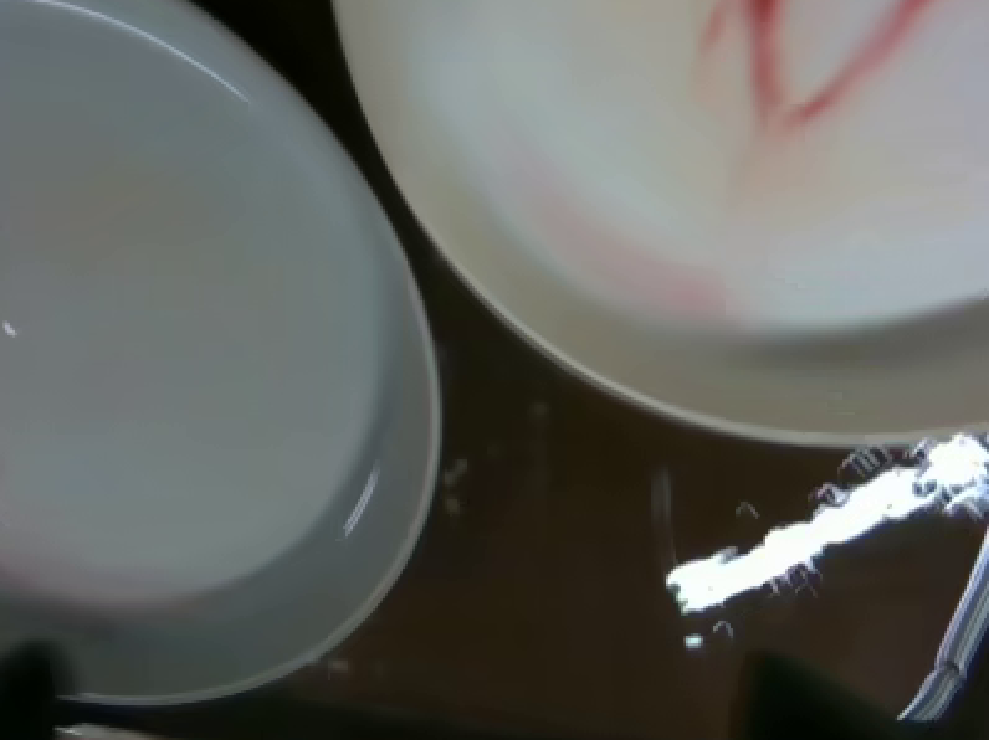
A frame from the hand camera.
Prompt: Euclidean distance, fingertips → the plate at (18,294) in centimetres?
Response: 14.5

